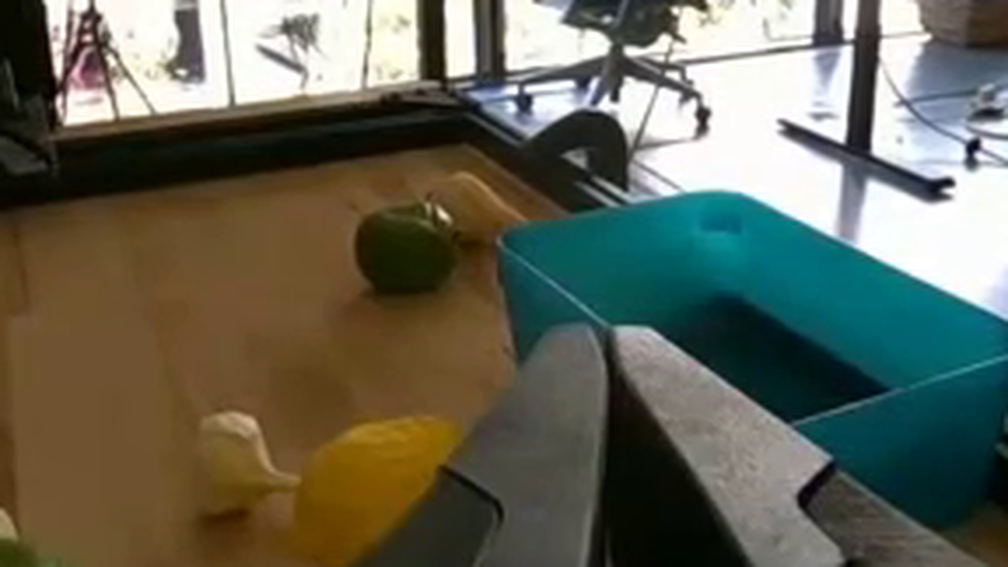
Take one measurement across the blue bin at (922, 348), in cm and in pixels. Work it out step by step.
Real size ≈ 20.3 cm
Opposite edges: (520, 229), (1002, 429)
Apparent size = √((1002 − 520)² + (429 − 229)²) = 522 px
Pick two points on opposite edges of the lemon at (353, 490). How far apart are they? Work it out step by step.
Real size ≈ 5.8 cm
Opposite edges: (297, 547), (428, 416)
Apparent size = √((428 − 297)² + (547 − 416)²) = 185 px
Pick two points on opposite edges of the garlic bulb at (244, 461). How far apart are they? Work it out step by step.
Real size ≈ 3.2 cm
Opposite edges: (238, 415), (250, 505)
Apparent size = √((250 − 238)² + (505 − 415)²) = 91 px
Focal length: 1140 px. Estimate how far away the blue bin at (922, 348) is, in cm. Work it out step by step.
Distance from the camera = focal length × real size ÷ apparent size = 1140 × 20.3 ÷ 522 = 44.3 cm
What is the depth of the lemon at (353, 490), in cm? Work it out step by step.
Distance from the camera = focal length × real size ÷ apparent size = 1140 × 5.8 ÷ 185 = 35.7 cm
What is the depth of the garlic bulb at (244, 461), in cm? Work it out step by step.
Distance from the camera = focal length × real size ÷ apparent size = 1140 × 3.2 ÷ 91 = 40.1 cm
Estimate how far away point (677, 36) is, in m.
3.87
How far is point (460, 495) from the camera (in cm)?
7.0
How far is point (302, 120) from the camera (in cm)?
84.0
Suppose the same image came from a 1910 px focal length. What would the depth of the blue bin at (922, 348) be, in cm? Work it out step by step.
Distance from the camera = focal length × real size ÷ apparent size = 1910 × 20.3 ÷ 522 = 74.3 cm
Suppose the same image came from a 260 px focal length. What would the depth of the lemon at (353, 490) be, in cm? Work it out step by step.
Distance from the camera = focal length × real size ÷ apparent size = 260 × 5.8 ÷ 185 = 8.2 cm
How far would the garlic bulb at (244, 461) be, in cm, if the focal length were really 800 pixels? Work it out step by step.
Distance from the camera = focal length × real size ÷ apparent size = 800 × 3.2 ÷ 91 = 28.1 cm
